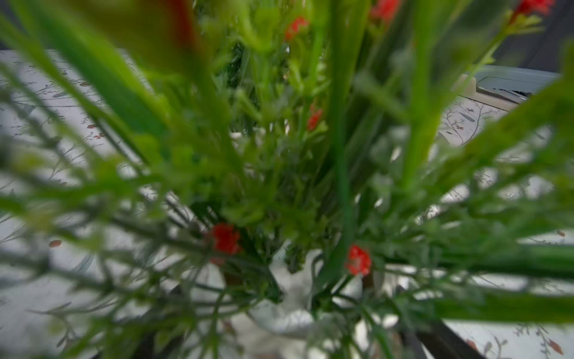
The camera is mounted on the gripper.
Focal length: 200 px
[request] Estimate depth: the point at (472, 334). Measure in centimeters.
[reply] 13.9 cm
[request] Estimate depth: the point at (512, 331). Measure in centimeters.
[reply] 14.2 cm
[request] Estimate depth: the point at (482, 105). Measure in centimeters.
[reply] 39.7 cm
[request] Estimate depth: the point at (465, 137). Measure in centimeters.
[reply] 31.3 cm
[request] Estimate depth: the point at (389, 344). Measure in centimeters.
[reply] 9.0 cm
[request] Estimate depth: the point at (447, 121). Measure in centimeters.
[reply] 34.3 cm
